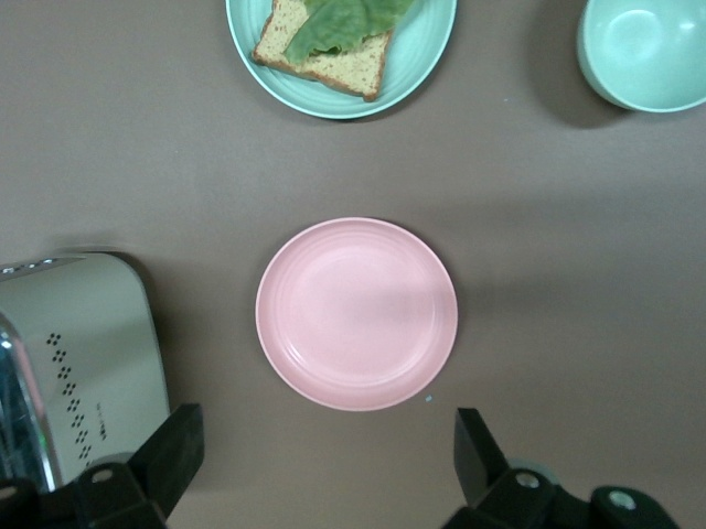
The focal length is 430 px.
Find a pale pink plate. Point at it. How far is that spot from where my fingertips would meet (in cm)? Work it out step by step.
Where the fingertips would meet: pixel (329, 430), depth ≈ 16.4 cm
Pale pink plate: pixel (356, 313), depth ≈ 44.2 cm
Forward = object depth - fingertip depth = 44.2 - 16.4 = 27.8 cm
Right of the fingertips ≈ 1.1 cm
Down from the fingertips ≈ -1.7 cm
Total distance = √(forward² + right² + down²) = √(27.8² + 1.1² + (-1.7)²) = 27.9 cm
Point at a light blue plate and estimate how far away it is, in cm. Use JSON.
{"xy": [420, 38], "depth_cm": 38.1}
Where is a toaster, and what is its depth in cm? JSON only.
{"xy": [82, 374], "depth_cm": 33.0}
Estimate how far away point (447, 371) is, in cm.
45.3
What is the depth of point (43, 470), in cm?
29.5
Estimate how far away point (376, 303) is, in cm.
43.8
